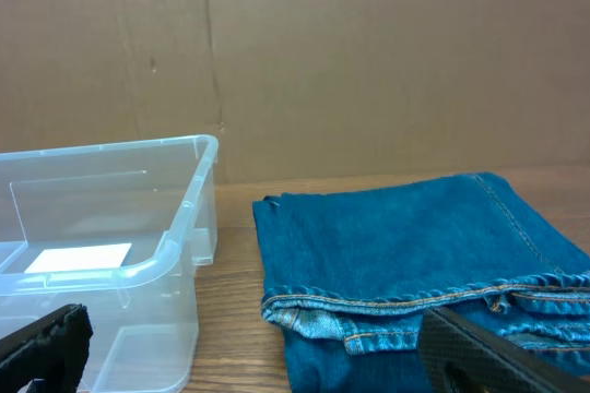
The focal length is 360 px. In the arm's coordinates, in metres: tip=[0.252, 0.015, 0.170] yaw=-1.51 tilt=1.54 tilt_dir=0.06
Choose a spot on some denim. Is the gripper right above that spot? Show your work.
Denim: at (379, 254)
Spot straight below the gripper: below the image
Error right in the image ≈ 0.106 m
Error up in the image ≈ 0.207 m
Image right, in the arm's axes = (cos(yaw), sin(yaw)) = (cos(-1.51), sin(-1.51)) = (0.061, -0.998)
Image up, in the arm's axes = (-sin(yaw), cos(yaw)) = (0.998, 0.061)
Move = error right * image right + error up * image up = 0.106 * (0.061, -0.998) + 0.207 * (0.998, 0.061) = (0.213, -0.093) m
New position = tip + move = (0.252, 0.015) + (0.213, -0.093) = (0.465, -0.078) m
Length of the move = sqrt(0.213^2 + (-0.093)^2) = 0.232 m
Lined up (within 0.02 m)? 0.232 >= 0.02, so no
